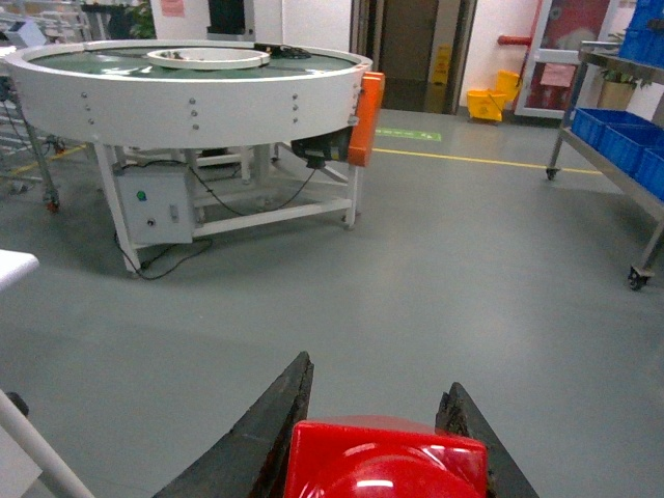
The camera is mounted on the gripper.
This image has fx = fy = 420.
The glossy red block @ x=384, y=461 sits 2.4 inches from the camera.
Looking at the spot at pixel x=302, y=390 and the spot at pixel x=305, y=458, the one further back is the spot at pixel x=302, y=390.
Comparing how far the spot at pixel x=452, y=400 and the spot at pixel x=161, y=171 are from the camera, the farther is the spot at pixel x=161, y=171.
The spot at pixel x=598, y=134 appears at a camera distance of 98.1 inches.
Relative to the camera, the spot at pixel x=111, y=174 sits at a depth of 61.3 inches.
The depth at the spot at pixel x=107, y=189 is 62.4 inches.
